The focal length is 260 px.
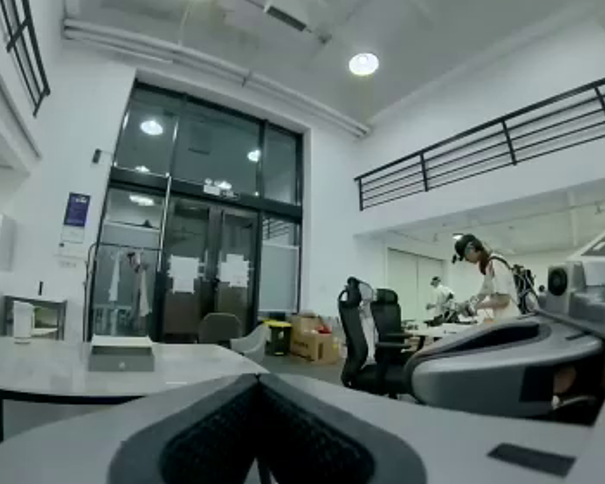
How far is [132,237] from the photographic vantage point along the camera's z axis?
3.239m

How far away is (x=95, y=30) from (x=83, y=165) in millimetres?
2217

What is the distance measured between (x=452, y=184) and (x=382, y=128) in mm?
2125

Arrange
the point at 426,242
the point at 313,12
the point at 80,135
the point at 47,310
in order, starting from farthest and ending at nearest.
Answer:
the point at 426,242 → the point at 313,12 → the point at 80,135 → the point at 47,310

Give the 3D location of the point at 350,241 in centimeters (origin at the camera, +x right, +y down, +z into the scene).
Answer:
(97.3, -1.9, 537.5)

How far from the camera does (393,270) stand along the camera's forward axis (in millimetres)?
6247

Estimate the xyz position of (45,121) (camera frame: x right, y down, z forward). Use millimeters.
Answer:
(-3456, -1738, 2372)

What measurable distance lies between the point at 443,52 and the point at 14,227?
736.0 cm

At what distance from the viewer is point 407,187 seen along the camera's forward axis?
4799 mm

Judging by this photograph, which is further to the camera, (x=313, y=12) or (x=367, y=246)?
(x=367, y=246)

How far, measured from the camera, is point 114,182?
10.295 feet

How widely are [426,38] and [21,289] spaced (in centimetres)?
733.5

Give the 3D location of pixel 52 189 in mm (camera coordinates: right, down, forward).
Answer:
(-3167, -720, 2407)

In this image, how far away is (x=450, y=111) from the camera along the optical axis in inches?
168.21

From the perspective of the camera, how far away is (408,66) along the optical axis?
4.585 metres

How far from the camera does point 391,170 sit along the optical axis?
5130 mm

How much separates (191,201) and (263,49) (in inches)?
127.81

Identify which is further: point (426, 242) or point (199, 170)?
point (426, 242)

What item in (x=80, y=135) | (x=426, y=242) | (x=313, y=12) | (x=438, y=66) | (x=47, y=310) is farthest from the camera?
(x=426, y=242)

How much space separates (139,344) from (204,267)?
309.0 centimetres

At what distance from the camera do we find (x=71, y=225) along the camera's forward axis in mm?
2527

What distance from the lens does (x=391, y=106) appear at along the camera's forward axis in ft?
17.379
